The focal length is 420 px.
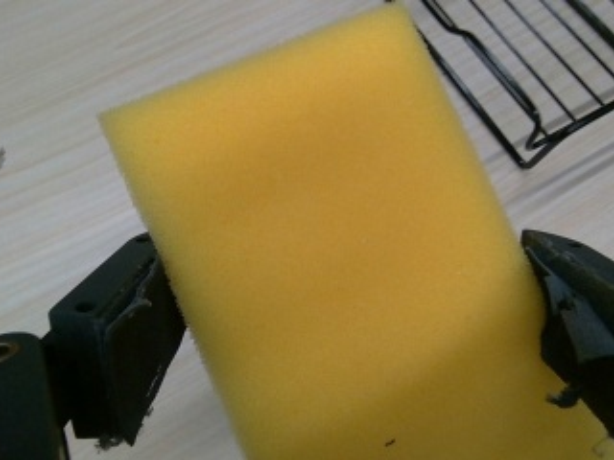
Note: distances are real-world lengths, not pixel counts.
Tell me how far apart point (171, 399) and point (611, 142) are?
11.19 inches

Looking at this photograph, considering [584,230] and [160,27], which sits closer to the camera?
[584,230]

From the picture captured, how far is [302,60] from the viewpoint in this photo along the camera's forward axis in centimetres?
8.0

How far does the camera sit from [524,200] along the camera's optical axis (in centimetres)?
23.3

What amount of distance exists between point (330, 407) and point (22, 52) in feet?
1.032

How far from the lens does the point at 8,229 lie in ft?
0.772

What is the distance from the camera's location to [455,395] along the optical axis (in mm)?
78

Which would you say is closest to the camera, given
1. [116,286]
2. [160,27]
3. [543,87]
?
[116,286]

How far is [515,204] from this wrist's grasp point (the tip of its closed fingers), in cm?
16.1

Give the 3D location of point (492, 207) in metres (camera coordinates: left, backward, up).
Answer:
(-0.038, -0.085, 0.005)

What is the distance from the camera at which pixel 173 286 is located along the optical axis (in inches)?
3.16

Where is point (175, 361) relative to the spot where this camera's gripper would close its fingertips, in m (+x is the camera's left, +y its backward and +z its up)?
(0.078, -0.096, -0.058)

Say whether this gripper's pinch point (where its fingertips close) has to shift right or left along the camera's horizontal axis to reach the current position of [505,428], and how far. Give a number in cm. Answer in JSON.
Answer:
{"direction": "right", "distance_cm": 2.7}

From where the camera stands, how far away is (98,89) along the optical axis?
0.265 meters

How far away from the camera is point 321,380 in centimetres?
7.6

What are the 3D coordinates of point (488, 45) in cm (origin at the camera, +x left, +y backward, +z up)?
(-11.8, -26.7, 12.0)

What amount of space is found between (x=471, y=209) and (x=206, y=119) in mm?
54

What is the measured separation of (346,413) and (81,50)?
0.966 ft

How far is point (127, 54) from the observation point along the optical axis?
0.273 m

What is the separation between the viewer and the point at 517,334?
0.081 meters

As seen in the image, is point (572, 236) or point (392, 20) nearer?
point (392, 20)

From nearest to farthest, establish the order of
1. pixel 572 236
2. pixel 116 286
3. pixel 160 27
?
pixel 116 286 → pixel 572 236 → pixel 160 27

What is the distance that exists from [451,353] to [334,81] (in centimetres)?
5.7

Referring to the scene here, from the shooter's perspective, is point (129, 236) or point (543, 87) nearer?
point (129, 236)

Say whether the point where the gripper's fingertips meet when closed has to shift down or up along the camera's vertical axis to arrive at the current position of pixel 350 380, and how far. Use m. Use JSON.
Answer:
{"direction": "down", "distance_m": 0.020}

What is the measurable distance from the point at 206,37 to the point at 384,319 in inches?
10.16

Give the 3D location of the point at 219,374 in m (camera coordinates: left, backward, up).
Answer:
(0.016, -0.078, -0.027)
